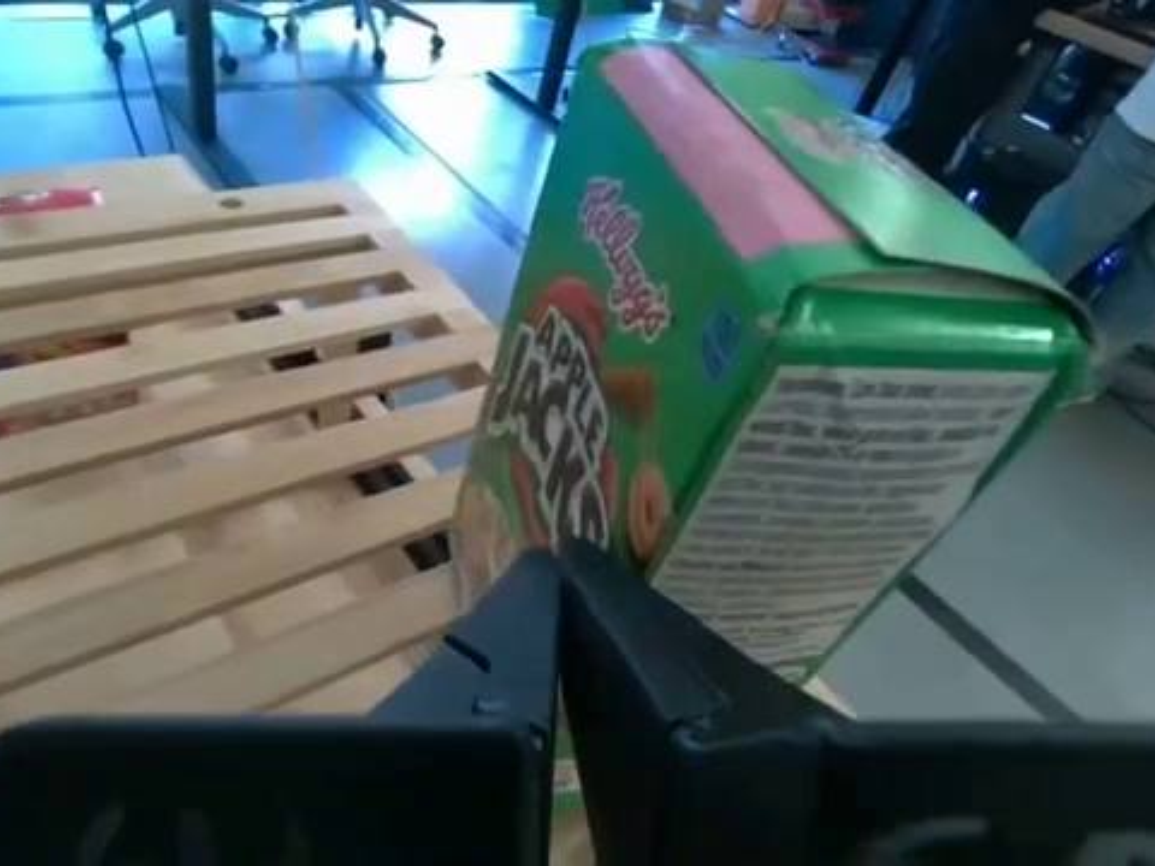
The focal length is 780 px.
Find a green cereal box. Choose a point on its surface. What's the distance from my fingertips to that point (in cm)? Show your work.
Where the fingertips would meet: at (560, 565), depth ≈ 10.9 cm
Green cereal box: at (795, 350), depth ≈ 7.8 cm
Ahead = object depth − fingertip depth = 7.8 − 10.9 = -3.1 cm
Right of the fingertips ≈ 2.1 cm
Down from the fingertips ≈ -2.7 cm
Total distance = √(ahead² + right² + down²) = √((-3.1)² + 2.1² + (-2.7)²) = 4.6 cm
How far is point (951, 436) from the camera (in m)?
0.088
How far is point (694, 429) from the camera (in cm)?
9.0
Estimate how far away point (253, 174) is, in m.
1.958
